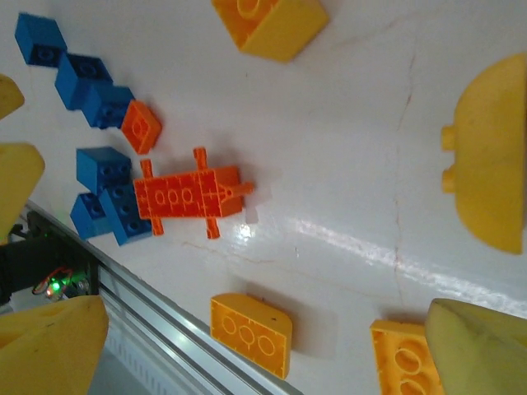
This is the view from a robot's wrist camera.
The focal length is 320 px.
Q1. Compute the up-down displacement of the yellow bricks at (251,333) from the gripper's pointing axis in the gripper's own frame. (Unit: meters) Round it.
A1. 0.10m down

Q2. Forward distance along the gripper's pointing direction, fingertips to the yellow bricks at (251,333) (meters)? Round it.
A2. 0.08m

